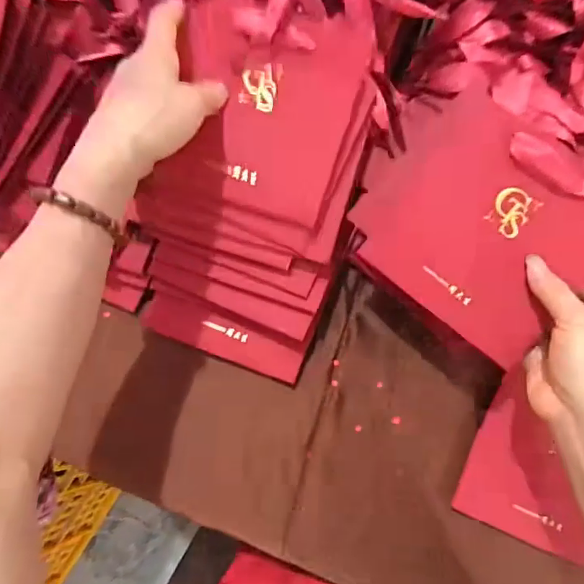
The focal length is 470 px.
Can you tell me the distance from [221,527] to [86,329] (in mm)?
201

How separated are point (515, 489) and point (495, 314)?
6.19 inches

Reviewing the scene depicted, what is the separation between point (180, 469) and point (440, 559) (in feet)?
0.741

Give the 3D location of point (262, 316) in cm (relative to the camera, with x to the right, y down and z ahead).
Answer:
(-2.3, 2.2, 38.9)

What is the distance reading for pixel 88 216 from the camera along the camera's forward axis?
0.274 metres

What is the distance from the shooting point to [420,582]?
35.0 centimetres

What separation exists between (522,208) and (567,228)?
1.30 inches

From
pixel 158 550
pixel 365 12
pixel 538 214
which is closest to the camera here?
pixel 538 214

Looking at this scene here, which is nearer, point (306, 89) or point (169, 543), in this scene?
point (306, 89)

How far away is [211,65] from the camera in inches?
14.53

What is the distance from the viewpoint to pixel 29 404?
0.257m

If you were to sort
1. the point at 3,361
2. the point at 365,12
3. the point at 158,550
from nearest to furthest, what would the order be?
the point at 3,361 < the point at 365,12 < the point at 158,550

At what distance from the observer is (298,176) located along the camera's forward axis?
366mm

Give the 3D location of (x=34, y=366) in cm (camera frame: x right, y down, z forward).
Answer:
(-13.6, 4.1, 26.1)

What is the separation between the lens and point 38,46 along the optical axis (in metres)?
0.371

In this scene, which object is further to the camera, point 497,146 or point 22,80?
point 22,80

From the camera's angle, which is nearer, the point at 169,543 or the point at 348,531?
the point at 348,531

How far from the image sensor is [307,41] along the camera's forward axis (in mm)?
363

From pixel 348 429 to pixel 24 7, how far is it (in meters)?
0.386

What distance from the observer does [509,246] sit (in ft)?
1.073

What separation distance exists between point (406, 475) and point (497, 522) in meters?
0.080

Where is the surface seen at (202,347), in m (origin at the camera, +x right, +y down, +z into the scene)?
(-0.076, 0.049, 0.411)

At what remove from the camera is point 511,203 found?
328 millimetres
